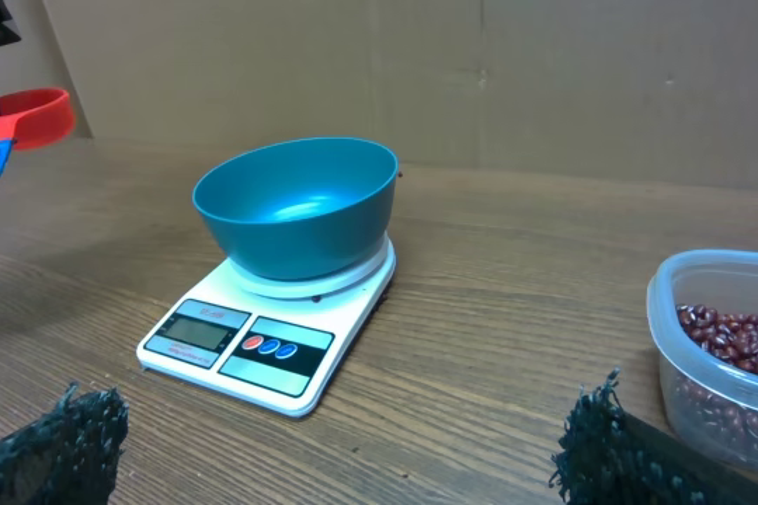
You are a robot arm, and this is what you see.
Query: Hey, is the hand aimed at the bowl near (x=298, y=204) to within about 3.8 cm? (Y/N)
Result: N
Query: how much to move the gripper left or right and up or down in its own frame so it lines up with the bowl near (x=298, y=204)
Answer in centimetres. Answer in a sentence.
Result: Aligning the claw with the bowl near (x=298, y=204) in the gripper's frame takes 5.4 cm left and 7.5 cm down.
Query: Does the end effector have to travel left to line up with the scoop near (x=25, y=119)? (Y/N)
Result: Y
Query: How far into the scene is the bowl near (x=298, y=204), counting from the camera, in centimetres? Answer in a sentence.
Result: The depth of the bowl near (x=298, y=204) is 45.3 cm.
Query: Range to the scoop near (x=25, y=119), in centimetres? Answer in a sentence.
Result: Measured from the camera, the scoop near (x=25, y=119) is 31.2 cm away.
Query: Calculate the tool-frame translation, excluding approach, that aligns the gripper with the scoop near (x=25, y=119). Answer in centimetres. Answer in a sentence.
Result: To center the scoop near (x=25, y=119) on the tool axis, the gripper moves 22.6 cm left and 2.4 cm up.
